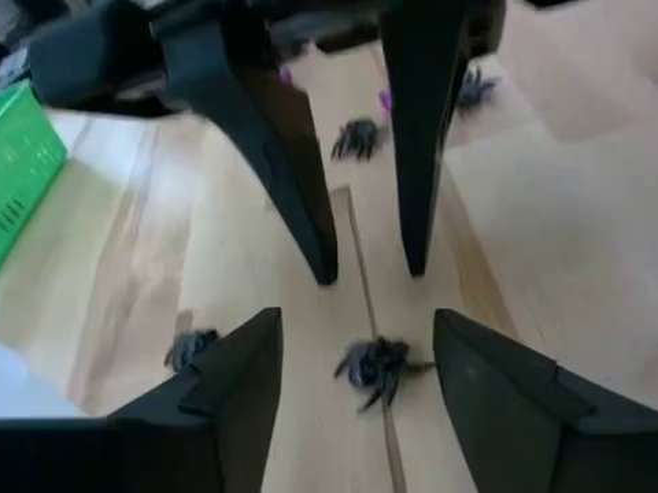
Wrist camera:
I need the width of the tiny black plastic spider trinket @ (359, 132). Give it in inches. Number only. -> 0.8
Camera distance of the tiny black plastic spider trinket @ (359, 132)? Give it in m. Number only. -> 0.225
